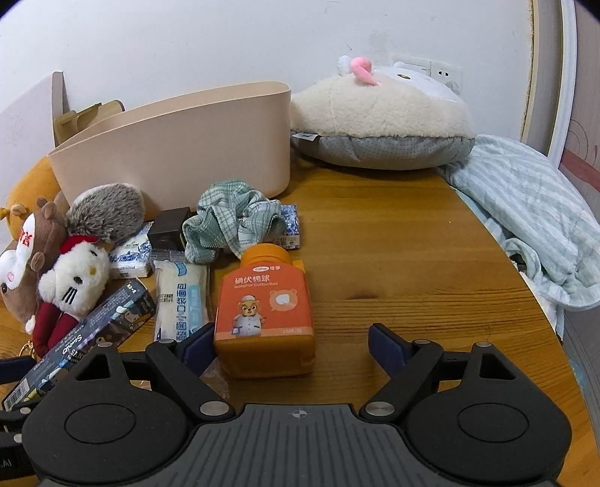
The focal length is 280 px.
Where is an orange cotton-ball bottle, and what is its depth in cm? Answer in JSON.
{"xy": [263, 328], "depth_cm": 13.4}
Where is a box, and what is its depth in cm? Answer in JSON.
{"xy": [130, 259], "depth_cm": 21.8}
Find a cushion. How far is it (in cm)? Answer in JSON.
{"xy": [407, 122], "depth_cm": 26.1}
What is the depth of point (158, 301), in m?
0.173
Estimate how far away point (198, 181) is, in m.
0.261
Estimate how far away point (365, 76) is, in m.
0.258
